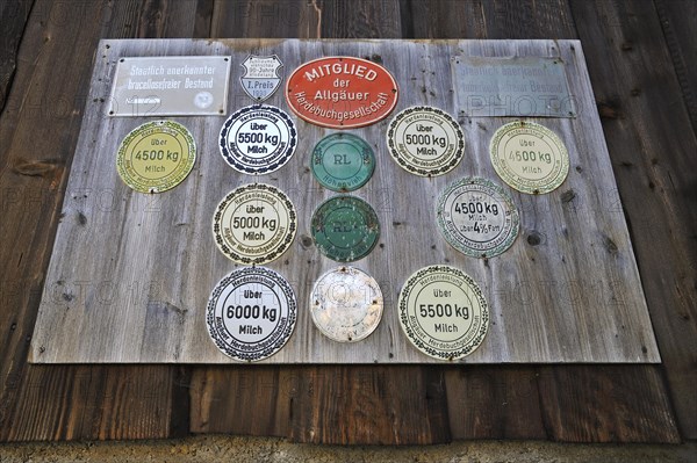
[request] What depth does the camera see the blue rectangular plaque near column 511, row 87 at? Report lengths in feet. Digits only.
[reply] 5.0
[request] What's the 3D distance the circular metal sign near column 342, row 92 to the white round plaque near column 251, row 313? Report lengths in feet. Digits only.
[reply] 1.5
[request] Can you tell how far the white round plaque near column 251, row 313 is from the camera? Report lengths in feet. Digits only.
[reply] 4.4
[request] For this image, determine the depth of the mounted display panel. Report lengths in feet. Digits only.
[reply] 4.6
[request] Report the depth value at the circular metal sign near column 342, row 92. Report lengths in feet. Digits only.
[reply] 4.9
